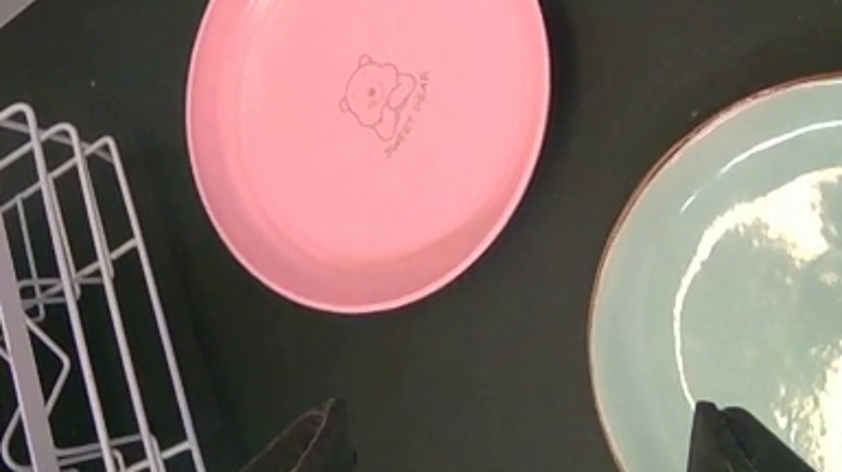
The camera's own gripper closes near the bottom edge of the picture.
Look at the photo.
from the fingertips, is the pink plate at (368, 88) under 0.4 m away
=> yes
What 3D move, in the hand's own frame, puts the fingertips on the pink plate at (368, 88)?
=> left 0.071 m / down 0.080 m / forward 0.314 m
